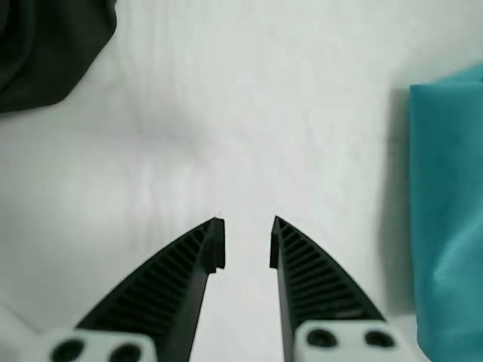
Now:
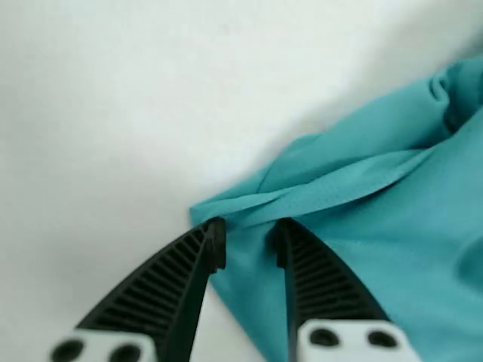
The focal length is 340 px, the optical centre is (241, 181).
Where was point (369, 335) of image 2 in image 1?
on the gripper
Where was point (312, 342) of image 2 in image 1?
on the gripper
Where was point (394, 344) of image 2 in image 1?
on the gripper
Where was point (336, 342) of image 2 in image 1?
on the gripper
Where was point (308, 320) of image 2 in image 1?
on the gripper
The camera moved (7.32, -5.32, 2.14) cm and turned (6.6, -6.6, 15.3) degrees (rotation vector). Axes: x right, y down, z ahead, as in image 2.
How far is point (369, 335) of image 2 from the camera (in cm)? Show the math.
Match in image 1: it moves with the camera, so can't triangulate
Estimated depth ≈ 7.5 cm
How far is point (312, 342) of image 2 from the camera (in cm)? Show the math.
Match in image 1: it moves with the camera, so can't triangulate
Estimated depth ≈ 7.4 cm
